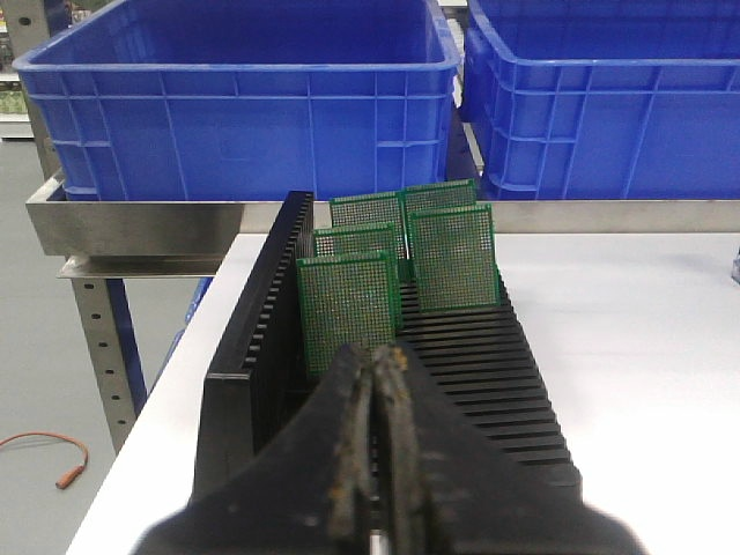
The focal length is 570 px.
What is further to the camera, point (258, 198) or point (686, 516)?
point (258, 198)

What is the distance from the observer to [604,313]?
0.465 meters

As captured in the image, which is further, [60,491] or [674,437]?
[60,491]

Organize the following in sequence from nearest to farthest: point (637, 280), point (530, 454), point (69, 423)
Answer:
point (530, 454)
point (637, 280)
point (69, 423)

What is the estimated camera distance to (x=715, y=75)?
518 millimetres

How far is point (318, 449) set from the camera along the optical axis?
74 mm

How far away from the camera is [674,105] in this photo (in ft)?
1.752

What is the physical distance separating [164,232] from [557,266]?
1.278 feet

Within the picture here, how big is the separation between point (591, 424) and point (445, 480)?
330mm

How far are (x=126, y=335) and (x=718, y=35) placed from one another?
2.836 ft

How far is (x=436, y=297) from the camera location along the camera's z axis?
412 mm

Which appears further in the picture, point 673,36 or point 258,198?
point 673,36

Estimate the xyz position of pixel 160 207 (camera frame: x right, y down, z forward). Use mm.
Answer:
(-210, -47, 570)

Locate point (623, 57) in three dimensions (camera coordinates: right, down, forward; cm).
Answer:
(34.4, -26.8, 78.3)

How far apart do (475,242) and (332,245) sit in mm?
102

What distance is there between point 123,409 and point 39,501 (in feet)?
1.634

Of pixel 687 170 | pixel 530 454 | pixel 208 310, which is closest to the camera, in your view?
pixel 530 454

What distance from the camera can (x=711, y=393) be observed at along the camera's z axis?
382mm

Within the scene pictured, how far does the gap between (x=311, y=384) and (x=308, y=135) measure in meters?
0.273

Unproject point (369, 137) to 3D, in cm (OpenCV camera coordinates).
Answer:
(-0.1, -11.2, 54.6)

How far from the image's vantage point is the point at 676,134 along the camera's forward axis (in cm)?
55.1

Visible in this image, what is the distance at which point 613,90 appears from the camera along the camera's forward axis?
0.523 meters

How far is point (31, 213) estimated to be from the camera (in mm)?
567
